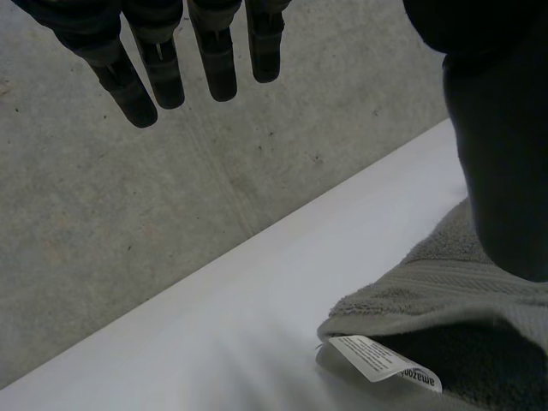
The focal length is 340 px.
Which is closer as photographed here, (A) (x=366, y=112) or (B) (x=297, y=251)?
(B) (x=297, y=251)

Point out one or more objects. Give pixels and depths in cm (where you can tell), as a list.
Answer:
- towel [462, 292]
- label [381, 360]
- wall [129, 189]: 59.2 cm

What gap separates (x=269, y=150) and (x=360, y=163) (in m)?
0.232

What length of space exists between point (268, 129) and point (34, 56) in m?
0.411

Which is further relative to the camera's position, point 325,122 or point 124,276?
point 325,122

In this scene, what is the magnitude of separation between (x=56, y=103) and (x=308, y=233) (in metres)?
0.468

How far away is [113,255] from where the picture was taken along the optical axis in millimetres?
585

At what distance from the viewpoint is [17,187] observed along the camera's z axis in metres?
0.526

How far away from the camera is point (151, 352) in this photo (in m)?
0.460

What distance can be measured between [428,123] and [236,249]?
0.609 m

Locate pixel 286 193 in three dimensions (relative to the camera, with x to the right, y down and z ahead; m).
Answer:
(0.025, -0.031, 0.718)

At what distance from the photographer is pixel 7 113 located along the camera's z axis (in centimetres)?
51.7

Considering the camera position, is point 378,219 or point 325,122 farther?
point 325,122

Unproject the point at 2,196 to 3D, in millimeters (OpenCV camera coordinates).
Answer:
(-424, -18, 518)

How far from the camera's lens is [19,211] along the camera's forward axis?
52.8cm

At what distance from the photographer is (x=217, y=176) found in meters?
0.656

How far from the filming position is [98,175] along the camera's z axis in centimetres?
57.2

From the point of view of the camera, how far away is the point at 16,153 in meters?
0.524
